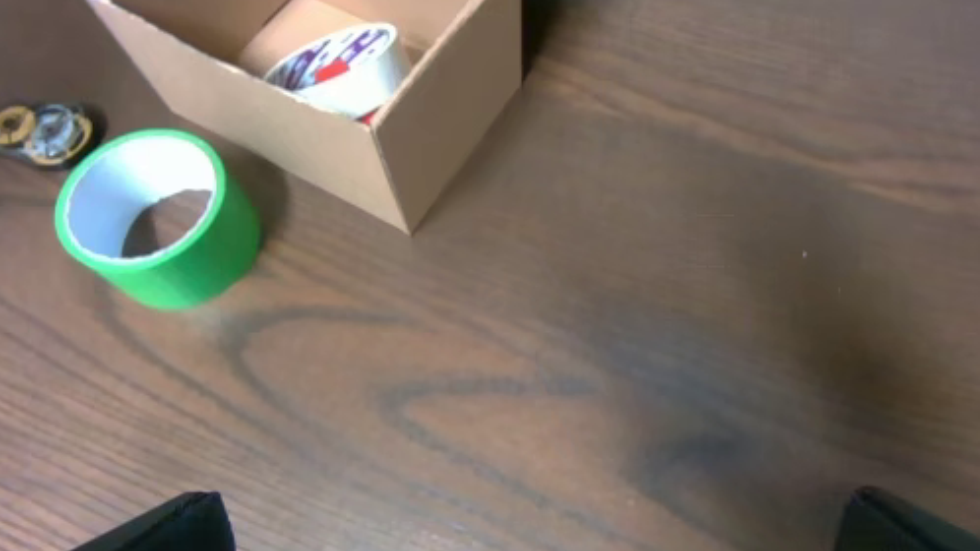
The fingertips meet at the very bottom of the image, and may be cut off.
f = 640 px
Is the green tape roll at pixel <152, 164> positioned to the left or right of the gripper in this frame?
Easy: left.
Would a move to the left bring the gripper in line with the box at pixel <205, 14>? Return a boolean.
true
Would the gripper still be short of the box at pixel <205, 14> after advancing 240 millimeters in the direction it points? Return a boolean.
true
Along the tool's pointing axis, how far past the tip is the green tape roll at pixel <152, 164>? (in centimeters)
29.3 centimeters forward.
